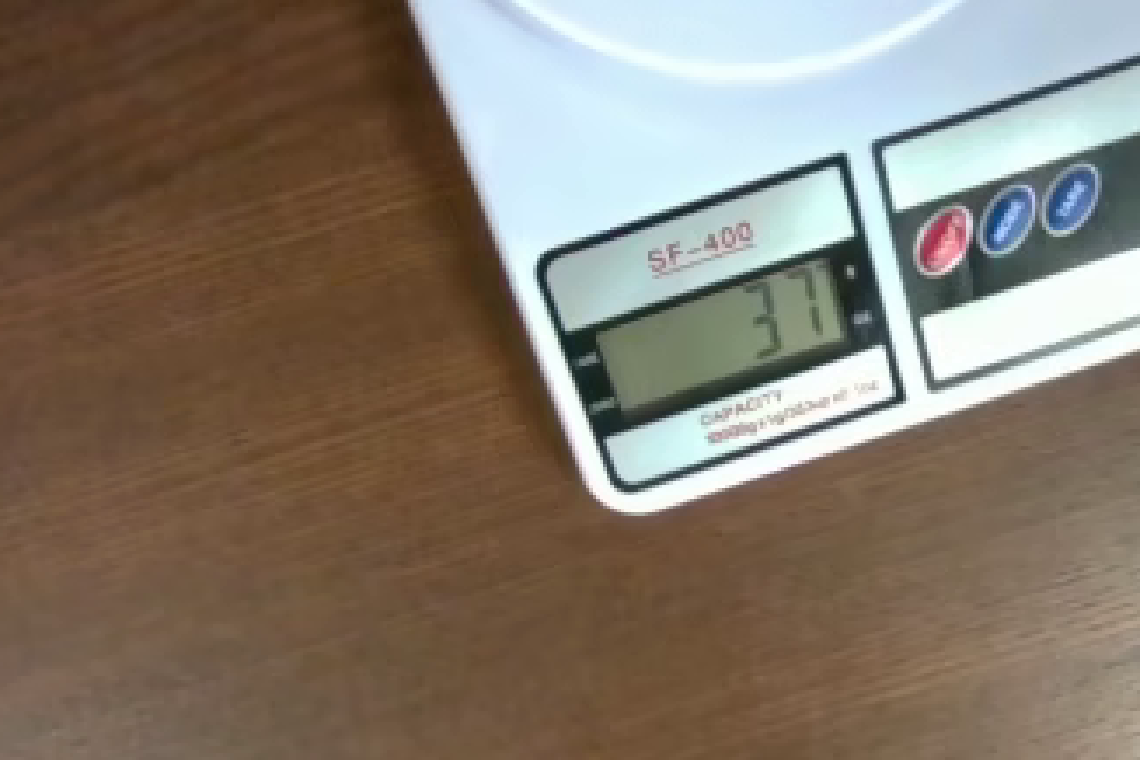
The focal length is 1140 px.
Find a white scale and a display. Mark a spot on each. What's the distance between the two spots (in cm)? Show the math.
White scale: pixel (841, 158), depth ≈ 23.3 cm
Display: pixel (758, 325), depth ≈ 24.4 cm
Gap in the image plane ≈ 3.7 cm
Depth gap = 24.4 - 23.3 = 1.1 cm
Straight-line distance = √(gap in the image plane² + depth gap²) = √(3.7² + 1.1²) = 3.9 cm
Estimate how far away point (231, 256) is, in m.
0.248
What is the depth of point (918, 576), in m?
0.282
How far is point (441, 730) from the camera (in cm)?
28.1
